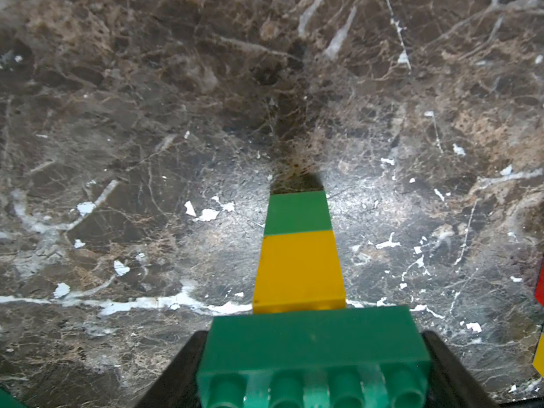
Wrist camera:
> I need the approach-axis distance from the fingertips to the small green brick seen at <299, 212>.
62 mm
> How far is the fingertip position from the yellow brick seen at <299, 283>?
20 mm
